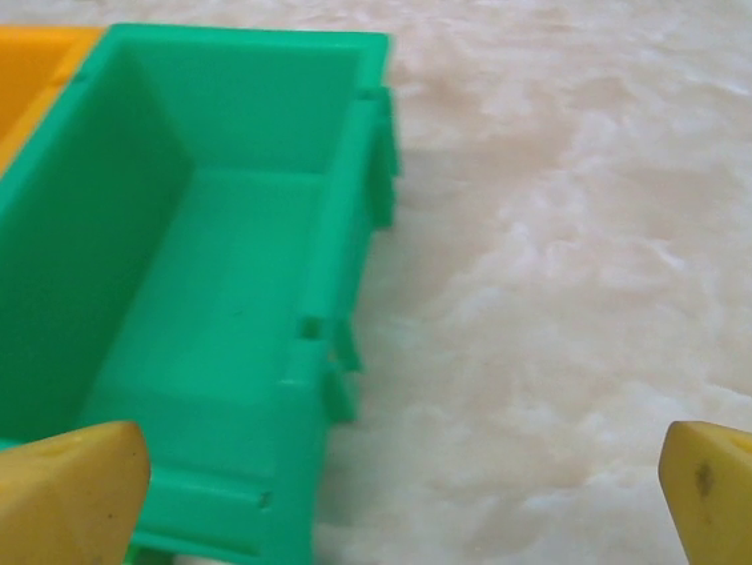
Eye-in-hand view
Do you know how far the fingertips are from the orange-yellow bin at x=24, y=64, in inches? About 9.7 in.
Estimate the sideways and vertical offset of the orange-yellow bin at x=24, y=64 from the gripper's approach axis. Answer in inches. 6.6 in to the left, then 1.8 in up.
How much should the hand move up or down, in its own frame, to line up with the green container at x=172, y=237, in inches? 1.2 in down.
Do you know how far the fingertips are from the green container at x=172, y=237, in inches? About 7.7 in.
